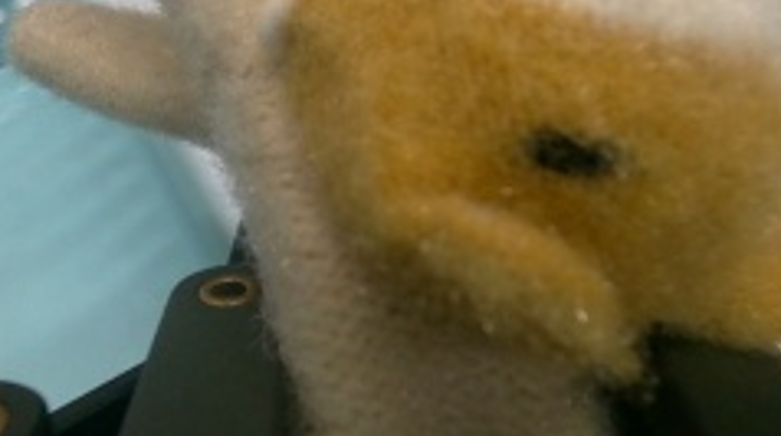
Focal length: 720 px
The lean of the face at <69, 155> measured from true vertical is 89 deg.
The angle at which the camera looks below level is 68 deg.
